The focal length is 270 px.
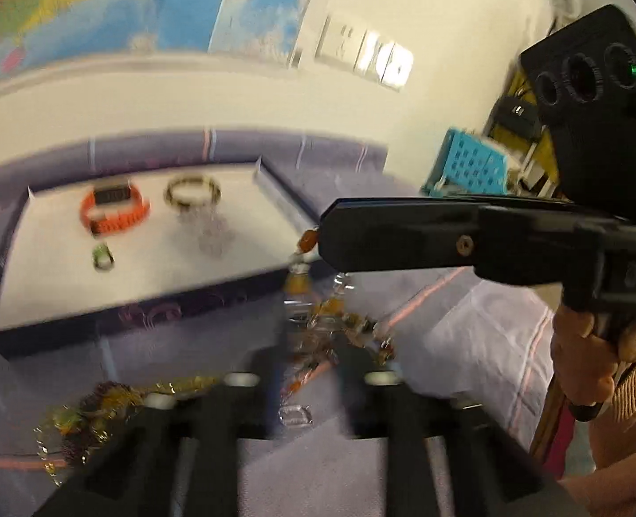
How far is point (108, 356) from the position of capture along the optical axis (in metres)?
0.123

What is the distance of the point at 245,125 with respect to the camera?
1.233 feet

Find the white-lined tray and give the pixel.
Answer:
(140, 282)

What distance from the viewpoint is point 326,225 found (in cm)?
7.5

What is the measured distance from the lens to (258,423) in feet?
0.200

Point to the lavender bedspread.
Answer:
(464,327)

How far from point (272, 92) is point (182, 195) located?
228 millimetres

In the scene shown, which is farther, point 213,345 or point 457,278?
point 457,278

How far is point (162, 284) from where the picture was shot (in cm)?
17.8

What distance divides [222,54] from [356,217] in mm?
360

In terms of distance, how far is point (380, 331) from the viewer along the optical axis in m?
0.212

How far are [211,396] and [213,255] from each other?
164mm

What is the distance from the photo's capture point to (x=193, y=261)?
205 mm

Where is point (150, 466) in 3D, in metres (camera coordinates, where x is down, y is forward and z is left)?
(0.048, 0.040, 0.038)

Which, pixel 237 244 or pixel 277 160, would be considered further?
pixel 277 160

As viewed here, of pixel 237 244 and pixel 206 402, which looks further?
pixel 237 244

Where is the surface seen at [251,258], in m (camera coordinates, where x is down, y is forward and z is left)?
(0.000, 0.230, 0.057)

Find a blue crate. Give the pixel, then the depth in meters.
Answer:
[468, 163], 0.740 meters

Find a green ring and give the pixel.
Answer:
(103,256)

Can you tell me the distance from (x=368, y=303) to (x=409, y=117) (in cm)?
56.7

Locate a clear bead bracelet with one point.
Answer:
(211, 234)

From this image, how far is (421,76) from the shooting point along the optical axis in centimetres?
52.2

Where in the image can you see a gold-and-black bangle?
(193, 191)
